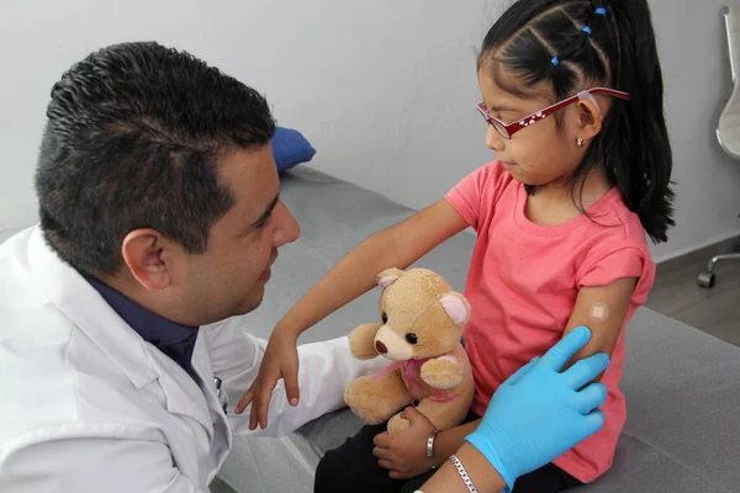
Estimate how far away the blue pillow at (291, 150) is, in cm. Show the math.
Edges: (281, 126), (281, 173)
Physical span ≈ 14.9 cm
Span in pixels = 173 - 126 = 47 px
Focal length ≈ 640 px
Depth = focal length × physical span / span in pixels = 640 × 14.9 / 47 = 202.9 cm
